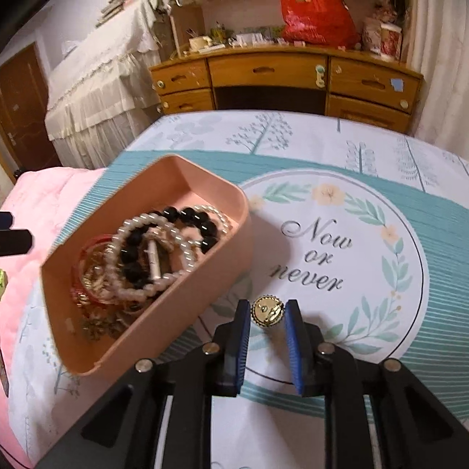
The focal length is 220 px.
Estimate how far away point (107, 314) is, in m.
0.127
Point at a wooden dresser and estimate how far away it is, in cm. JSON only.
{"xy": [359, 87], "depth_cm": 58.2}
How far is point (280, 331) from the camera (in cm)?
13.6
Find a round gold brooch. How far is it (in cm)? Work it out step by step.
Position in the image: (267, 311)
Opposite edges: (267, 295), (267, 327)
Apparent size = 327 − 295 = 32 px
Actual size ≈ 1.9 cm
Distance from the camera = focal length × actual size / apparent size = 220 × 1.9 / 32 = 13.1 cm
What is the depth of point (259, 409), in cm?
10.9
